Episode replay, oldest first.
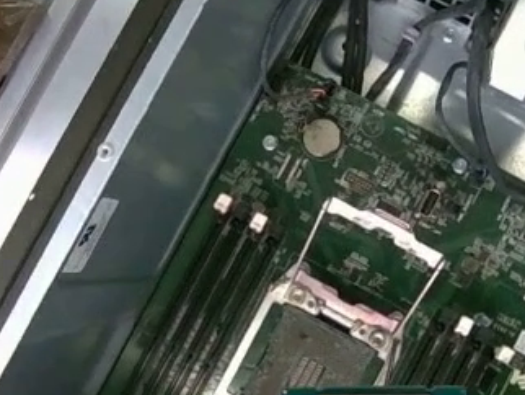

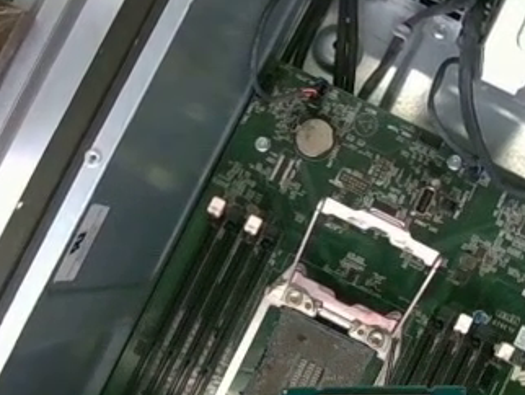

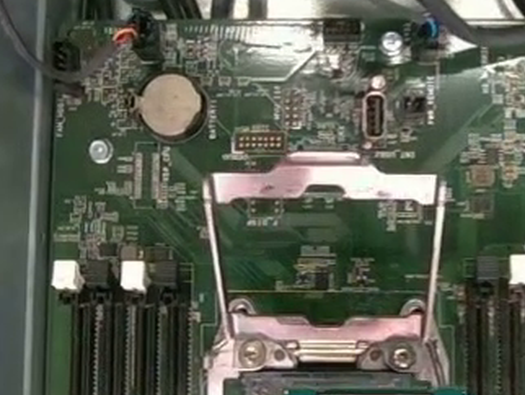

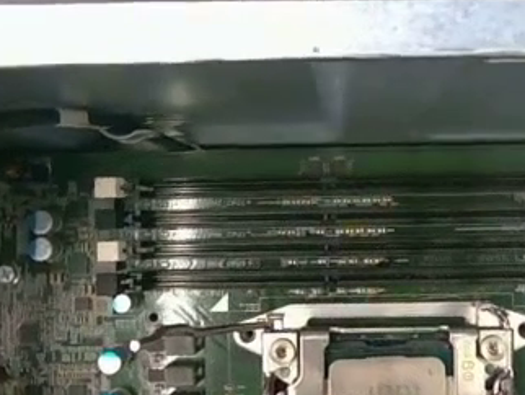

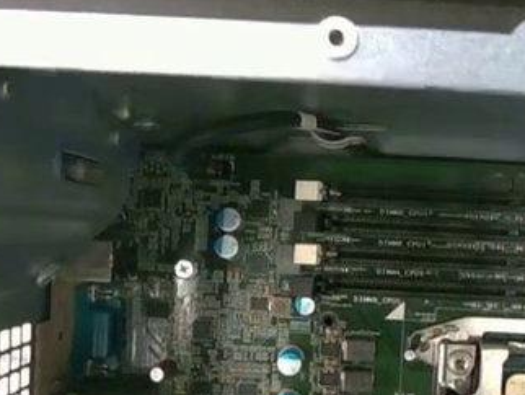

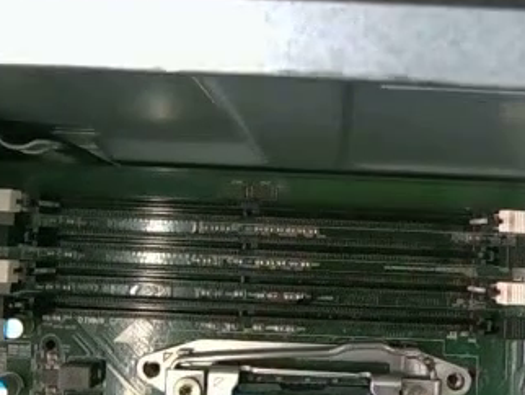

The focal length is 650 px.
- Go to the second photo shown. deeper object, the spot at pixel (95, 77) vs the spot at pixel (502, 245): the spot at pixel (502, 245)
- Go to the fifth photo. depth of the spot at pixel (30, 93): 4.6in
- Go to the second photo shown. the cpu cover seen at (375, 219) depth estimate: 13.1in
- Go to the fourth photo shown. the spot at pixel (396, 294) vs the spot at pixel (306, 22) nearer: the spot at pixel (306, 22)
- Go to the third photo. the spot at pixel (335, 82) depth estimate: 8.3in
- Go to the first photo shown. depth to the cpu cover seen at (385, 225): 13.1in
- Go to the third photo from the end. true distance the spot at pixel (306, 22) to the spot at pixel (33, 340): 7.5in
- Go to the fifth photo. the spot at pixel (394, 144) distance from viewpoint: 8.3in
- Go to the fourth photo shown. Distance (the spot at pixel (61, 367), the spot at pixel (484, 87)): 6.7in
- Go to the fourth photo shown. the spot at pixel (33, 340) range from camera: 9.0in
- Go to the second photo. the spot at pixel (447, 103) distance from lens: 13.7in
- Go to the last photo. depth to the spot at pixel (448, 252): 7.6in
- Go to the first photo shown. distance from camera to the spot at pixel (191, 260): 13.5in
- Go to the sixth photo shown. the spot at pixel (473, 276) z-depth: 7.5in
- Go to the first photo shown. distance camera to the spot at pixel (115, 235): 10.3in
